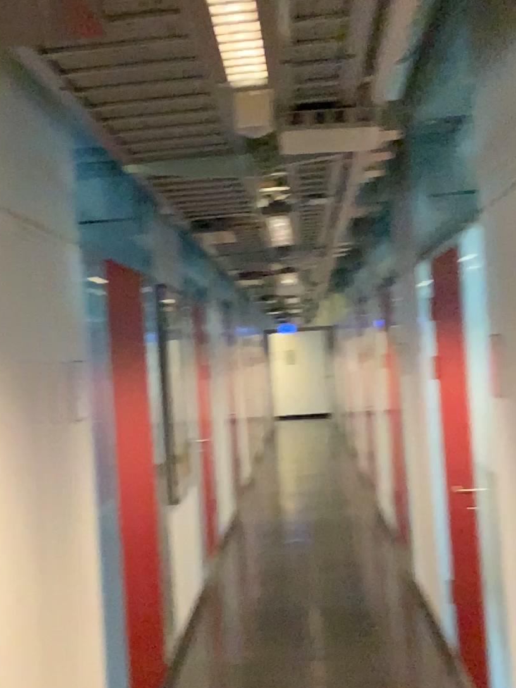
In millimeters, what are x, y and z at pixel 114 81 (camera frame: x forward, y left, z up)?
(2284, 327, 595)

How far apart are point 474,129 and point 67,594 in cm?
208

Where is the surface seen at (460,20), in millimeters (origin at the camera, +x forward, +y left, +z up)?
(3386, -672, 1074)

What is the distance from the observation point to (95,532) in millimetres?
4141

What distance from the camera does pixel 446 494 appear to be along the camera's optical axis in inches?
174

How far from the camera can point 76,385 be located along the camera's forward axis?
3868 millimetres

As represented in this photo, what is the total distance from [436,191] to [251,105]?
1.46m

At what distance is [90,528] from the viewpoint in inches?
159

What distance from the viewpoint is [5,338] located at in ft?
9.73

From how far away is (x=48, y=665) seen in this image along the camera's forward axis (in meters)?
3.15

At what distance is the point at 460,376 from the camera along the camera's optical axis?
3.95 meters

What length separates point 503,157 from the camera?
280cm

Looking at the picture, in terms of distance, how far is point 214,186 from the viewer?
378 centimetres

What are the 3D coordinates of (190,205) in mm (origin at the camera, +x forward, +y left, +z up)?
(4255, 286, 584)
